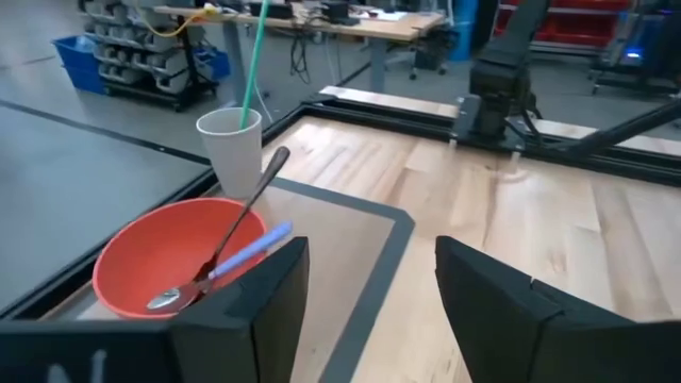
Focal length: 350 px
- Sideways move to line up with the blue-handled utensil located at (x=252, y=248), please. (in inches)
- left: 3.6 in
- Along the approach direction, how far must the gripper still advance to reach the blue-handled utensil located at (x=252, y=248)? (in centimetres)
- approx. 17.8 cm
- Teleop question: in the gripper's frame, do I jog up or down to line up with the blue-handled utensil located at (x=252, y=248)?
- down
